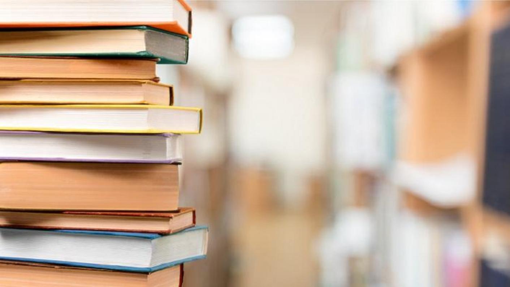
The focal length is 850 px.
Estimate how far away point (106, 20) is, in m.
1.99
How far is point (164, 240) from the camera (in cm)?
200.5
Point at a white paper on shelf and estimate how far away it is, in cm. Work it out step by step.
Location: (440, 180)
Endpoints: (393, 176), (476, 183)
Size in pixels = √((476 - 393)² + (183 - 176)²) = 83 px
Real size ≈ 26.1 cm
Depth = focal length · real size / size in pixels = 850 · 26.1 / 83 = 267.3 cm
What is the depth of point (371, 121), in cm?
338.7
